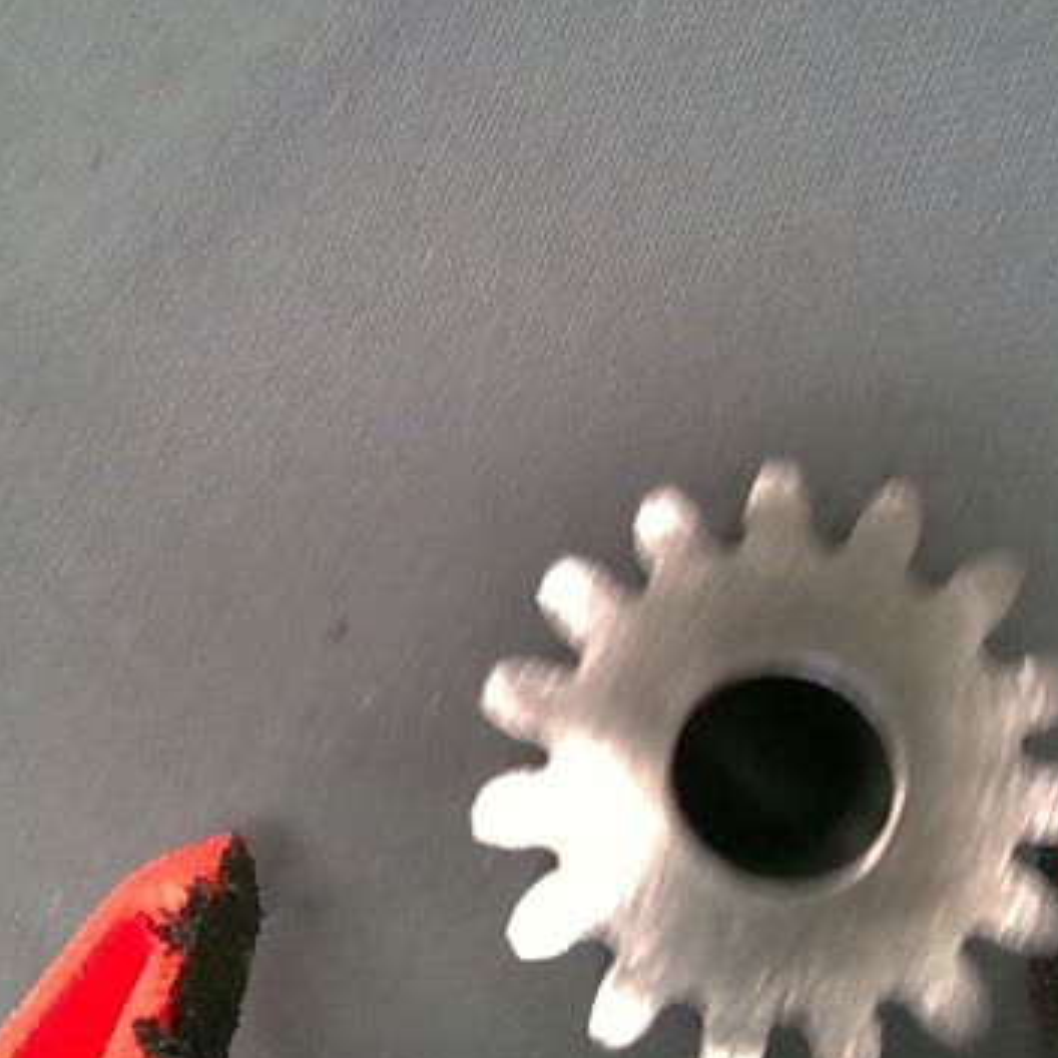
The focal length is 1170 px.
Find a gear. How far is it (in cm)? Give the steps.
Pixel: (782, 798)
Edges: (785, 464), (785, 1023)
Size in pixels = 1023 - 464 = 559 px
Real size ≈ 4.5 cm
Depth = focal length * real size / size in pixels = 1170 * 4.5 / 559 = 9.4 cm
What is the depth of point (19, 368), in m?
0.11
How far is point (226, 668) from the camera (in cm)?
10.8
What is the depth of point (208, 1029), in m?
0.08
